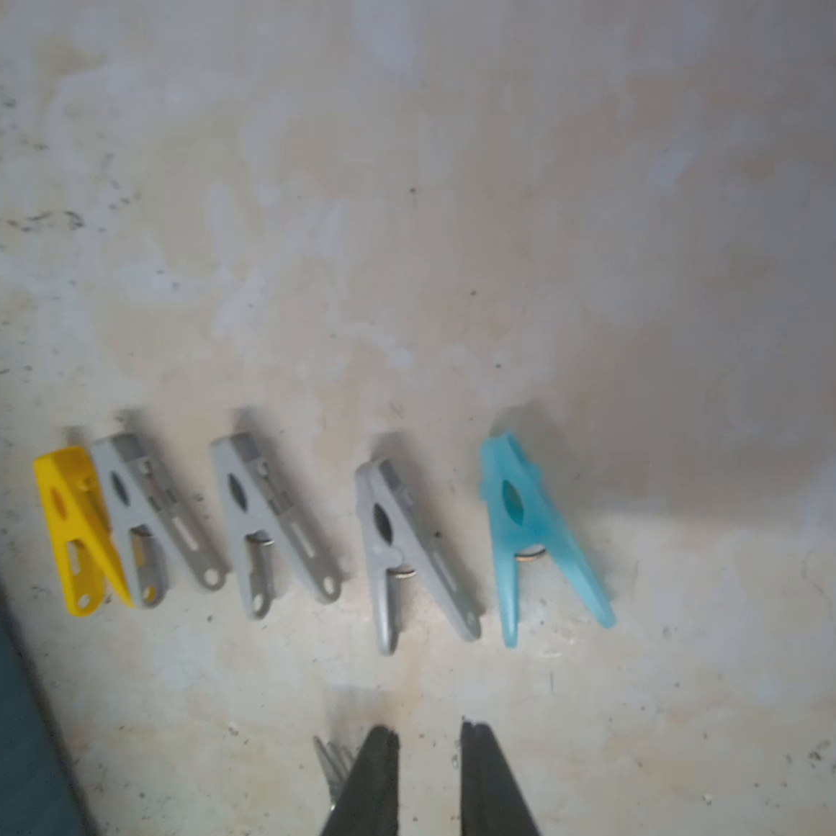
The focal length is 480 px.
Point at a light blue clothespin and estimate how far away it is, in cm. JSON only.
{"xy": [525, 523], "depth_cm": 12.4}
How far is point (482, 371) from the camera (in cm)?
12.6
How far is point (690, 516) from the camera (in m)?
0.123
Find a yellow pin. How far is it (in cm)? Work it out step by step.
Location: (69, 487)
Endpoints: (56, 451), (100, 604)
Apparent size = sqrt((100 - 56)^2 + (604 - 451)^2) = 159 px
Real size: about 5.3 cm
Distance = focal length * real size / apparent size = 480 * 5.3 / 159 = 16.0 cm
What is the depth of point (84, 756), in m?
0.205
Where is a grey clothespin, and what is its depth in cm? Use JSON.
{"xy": [400, 544], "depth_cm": 13.4}
